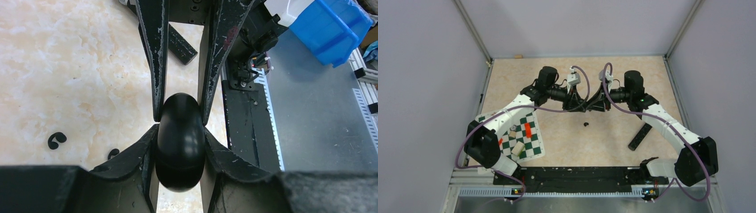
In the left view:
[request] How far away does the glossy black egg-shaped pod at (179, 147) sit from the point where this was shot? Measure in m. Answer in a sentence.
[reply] The glossy black egg-shaped pod at (179, 147) lies at roughly 0.101 metres from the camera.
